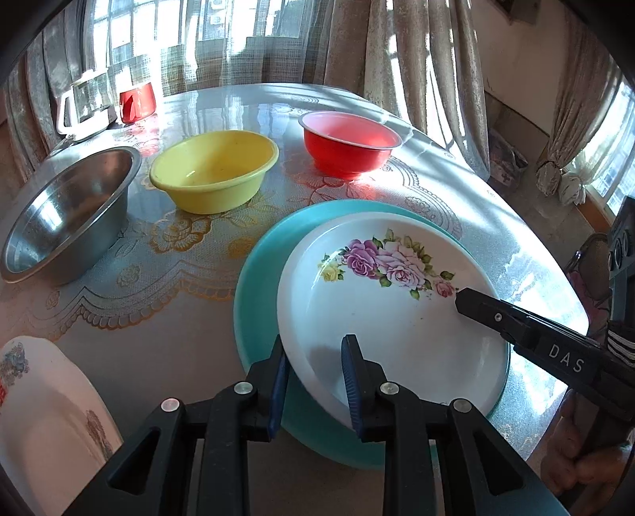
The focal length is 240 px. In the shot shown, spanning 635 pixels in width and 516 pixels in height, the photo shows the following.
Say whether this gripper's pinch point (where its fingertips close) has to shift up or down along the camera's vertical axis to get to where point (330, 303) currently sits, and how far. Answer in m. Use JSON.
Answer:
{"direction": "up", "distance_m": 0.019}

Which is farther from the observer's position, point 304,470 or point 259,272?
point 259,272

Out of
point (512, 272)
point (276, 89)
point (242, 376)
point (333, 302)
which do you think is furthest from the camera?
point (276, 89)

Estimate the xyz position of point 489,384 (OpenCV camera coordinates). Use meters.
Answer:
(0.106, 0.065, 0.110)

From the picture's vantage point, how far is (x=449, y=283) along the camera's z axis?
0.17 meters

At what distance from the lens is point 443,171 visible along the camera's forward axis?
1.084 ft

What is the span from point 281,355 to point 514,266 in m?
0.28

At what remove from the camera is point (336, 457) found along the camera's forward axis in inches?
3.58

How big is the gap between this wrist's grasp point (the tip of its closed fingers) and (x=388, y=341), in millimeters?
45

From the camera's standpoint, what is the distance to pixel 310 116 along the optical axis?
24.0 cm

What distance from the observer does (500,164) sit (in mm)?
1364

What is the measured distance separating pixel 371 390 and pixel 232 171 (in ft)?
0.77

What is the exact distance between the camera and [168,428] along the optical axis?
5.2 cm

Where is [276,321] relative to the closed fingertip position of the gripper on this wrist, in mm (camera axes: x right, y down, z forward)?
(-22, -9, 7)

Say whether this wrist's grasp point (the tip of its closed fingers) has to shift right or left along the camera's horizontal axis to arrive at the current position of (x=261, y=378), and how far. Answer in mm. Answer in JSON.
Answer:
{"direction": "left", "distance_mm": 20}

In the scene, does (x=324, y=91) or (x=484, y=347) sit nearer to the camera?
(x=484, y=347)

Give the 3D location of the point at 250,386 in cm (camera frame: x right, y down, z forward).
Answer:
(-2.3, 3.8, 7.7)

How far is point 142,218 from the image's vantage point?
7.14 inches

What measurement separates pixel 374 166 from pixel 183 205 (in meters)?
0.19

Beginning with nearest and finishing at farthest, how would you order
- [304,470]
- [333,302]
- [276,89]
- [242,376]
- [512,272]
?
[304,470]
[242,376]
[333,302]
[512,272]
[276,89]

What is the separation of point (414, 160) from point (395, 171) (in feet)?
0.26

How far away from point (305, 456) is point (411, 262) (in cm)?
14.9

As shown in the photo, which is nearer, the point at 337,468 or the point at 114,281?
the point at 337,468

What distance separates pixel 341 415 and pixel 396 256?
124mm

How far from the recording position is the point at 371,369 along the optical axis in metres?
0.09

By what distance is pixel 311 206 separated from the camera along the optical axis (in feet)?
0.62

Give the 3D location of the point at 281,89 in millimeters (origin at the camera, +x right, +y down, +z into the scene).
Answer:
(-96, -521, 526)
